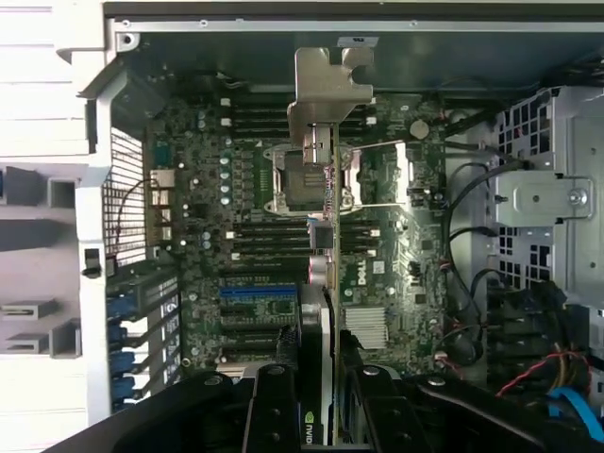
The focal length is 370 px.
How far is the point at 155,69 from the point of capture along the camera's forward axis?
0.30 meters

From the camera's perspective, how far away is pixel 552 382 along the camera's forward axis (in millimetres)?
322

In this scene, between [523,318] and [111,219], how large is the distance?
1.153 feet

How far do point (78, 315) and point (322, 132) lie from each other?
0.39 m

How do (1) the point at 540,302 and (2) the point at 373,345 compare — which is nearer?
(1) the point at 540,302

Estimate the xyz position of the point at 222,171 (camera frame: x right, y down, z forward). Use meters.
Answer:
(-0.082, -0.062, 0.388)

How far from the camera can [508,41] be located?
0.27 m

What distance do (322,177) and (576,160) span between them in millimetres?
228

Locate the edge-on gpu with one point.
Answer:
[326,105]

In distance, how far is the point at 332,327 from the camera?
0.444ft

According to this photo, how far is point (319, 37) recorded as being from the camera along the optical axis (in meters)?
0.26

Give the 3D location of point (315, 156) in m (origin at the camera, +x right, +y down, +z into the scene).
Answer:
(0.005, -0.028, 0.138)

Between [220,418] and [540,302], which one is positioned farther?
[540,302]

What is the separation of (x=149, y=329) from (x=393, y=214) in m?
0.26

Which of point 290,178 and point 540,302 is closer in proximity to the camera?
point 540,302

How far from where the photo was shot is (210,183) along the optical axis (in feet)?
1.27

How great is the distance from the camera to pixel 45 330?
39.8cm

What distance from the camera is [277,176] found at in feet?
1.27
